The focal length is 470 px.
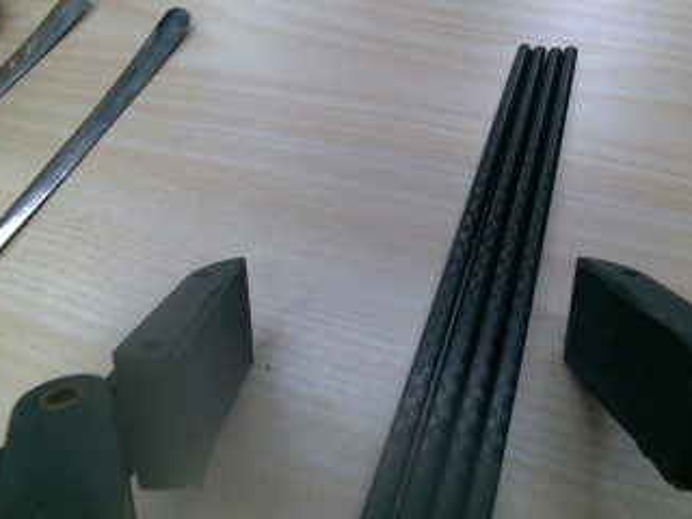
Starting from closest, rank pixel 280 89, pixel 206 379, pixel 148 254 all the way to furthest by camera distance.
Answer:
1. pixel 206 379
2. pixel 148 254
3. pixel 280 89

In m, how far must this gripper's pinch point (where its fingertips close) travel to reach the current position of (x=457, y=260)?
0.015

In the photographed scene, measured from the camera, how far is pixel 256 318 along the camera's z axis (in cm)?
11.1

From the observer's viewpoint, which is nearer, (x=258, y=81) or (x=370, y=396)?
(x=370, y=396)

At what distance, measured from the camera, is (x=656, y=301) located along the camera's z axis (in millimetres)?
70

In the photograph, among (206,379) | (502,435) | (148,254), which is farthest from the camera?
(148,254)

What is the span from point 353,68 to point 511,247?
80 mm

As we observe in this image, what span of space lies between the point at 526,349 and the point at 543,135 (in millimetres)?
65

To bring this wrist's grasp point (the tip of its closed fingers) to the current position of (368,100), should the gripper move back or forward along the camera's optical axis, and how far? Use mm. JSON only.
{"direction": "forward", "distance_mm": 33}

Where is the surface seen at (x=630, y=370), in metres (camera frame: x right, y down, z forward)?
(0.045, 0.018, 0.072)

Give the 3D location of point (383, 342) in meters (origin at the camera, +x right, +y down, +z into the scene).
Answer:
(0.009, 0.019, 0.106)

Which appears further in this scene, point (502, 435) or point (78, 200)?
point (78, 200)

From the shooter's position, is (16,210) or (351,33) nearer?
(16,210)

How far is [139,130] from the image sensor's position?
142 mm

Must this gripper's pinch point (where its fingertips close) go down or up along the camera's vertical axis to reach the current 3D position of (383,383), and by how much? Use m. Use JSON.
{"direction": "down", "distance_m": 0.021}

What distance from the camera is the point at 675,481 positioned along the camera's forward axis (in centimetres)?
6.3

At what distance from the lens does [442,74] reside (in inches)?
5.88

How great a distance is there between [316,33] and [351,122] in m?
0.045

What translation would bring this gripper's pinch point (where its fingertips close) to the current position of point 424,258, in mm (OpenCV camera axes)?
(6, -7, 4)

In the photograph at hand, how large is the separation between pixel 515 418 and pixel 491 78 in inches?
4.12

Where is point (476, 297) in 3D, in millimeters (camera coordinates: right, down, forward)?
(30, 9, 108)

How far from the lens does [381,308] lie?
110 millimetres

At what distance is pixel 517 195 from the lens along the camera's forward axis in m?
0.122

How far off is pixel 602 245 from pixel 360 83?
8.6 centimetres

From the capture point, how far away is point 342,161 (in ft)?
0.436

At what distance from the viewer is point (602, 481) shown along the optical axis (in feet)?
0.294

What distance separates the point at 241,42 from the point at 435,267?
106 mm
